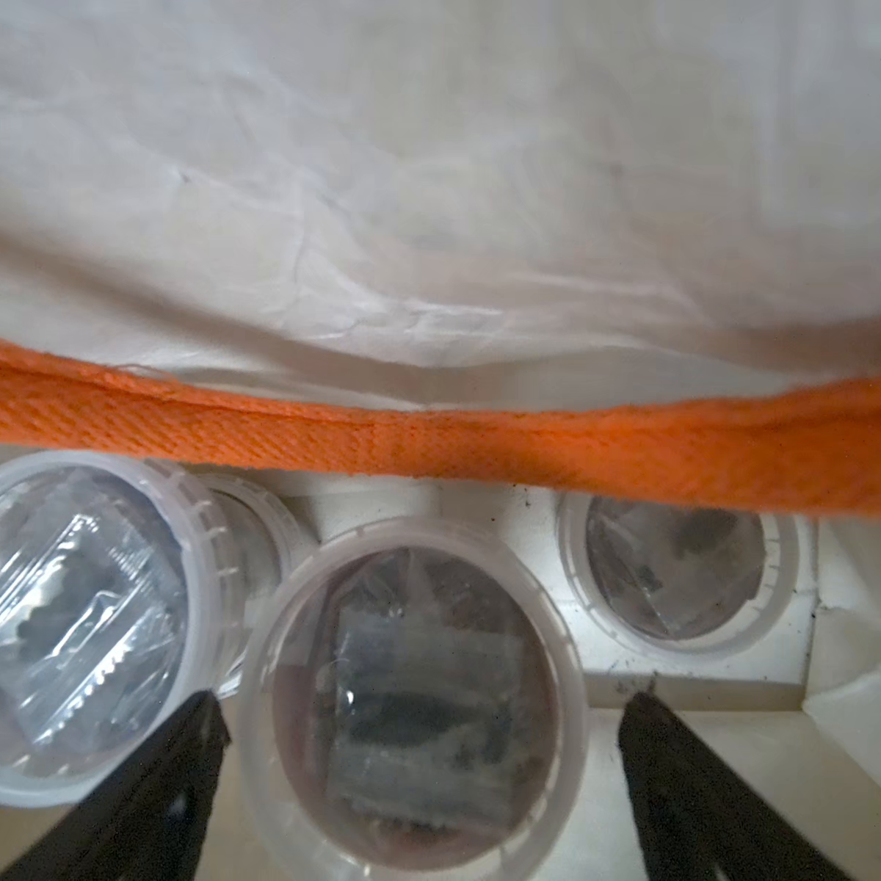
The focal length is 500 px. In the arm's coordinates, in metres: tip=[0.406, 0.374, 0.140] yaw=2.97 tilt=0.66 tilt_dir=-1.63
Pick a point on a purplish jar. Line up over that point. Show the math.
Purplish jar: pixel (413, 708)
Spot straight below the gripper: (421, 717)
Offset right in the picture ≈ -0.001 m
Offset up in the picture ≈ 0.002 m
Picture right, in the arm's axes = (cos(yaw), sin(yaw)) = (cos(2.97), sin(2.97)) = (-0.985, 0.171)
Picture up, in the arm's axes = (-sin(yaw), cos(yaw)) = (-0.171, -0.985)
Move = offset right × picture right + offset up × picture up = -0.001 × (-0.985, 0.171) + 0.002 × (-0.171, -0.985) = (0.001, -0.002) m
Goal = tip + move = (0.406, 0.374) + (0.001, -0.002) = (0.407, 0.372) m
Distance to move = √(0.001² + (-0.002)²) = 0.002 m
Already lined up (within 0.02 m)? 0.002 < 0.02, so yes
